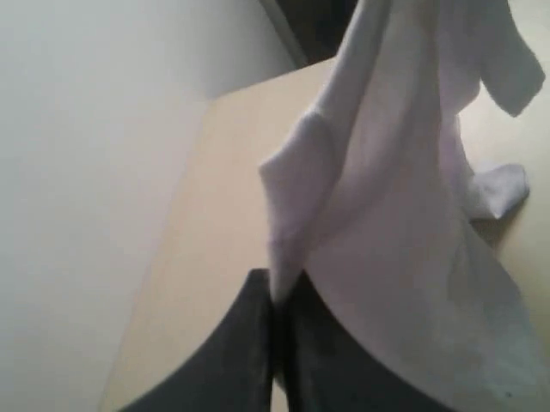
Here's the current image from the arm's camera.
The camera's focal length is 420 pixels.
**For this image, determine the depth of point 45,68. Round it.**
53 cm.

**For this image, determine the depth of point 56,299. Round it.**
51 cm.

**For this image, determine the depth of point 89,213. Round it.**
56 cm.

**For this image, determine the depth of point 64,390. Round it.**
51 cm.

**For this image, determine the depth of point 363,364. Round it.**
7 cm.

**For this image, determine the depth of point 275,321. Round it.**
10 cm.

